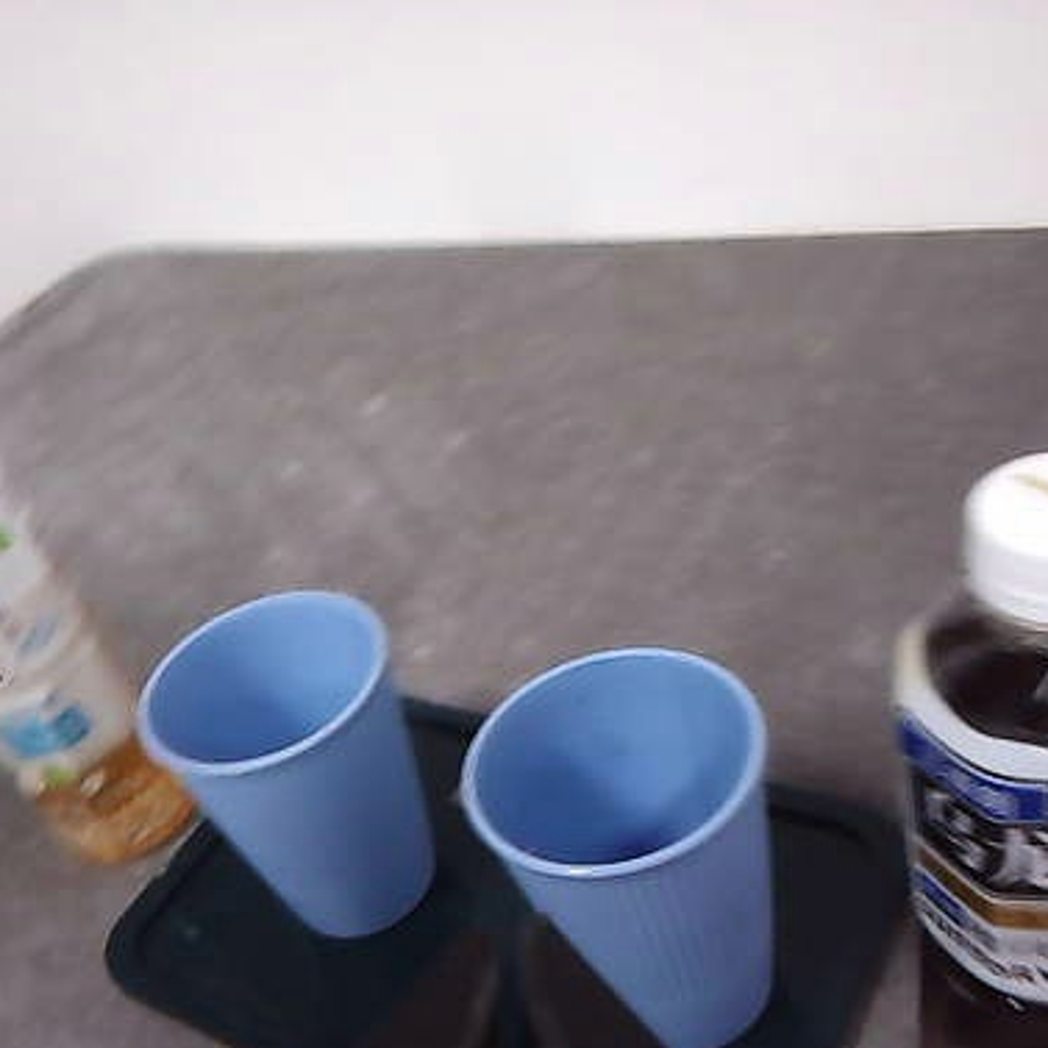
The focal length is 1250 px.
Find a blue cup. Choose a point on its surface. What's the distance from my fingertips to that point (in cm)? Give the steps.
Where the fingertips would meet: pixel (513, 963), depth: about 12.3 cm
Blue cup: pixel (268, 710), depth: about 44.5 cm
Ahead = object depth - fingertip depth = 44.5 - 12.3 = 32.2 cm
Right of the fingertips: about -8.5 cm
Down from the fingertips: about -1.3 cm
Distance = sqrt(ahead^2 + right^2 + down^2) = sqrt(32.2^2 + (-8.5)^2 + (-1.3)^2) = 33.3 cm
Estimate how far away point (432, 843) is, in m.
0.477
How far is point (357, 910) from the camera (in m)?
0.441
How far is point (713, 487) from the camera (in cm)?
60.0
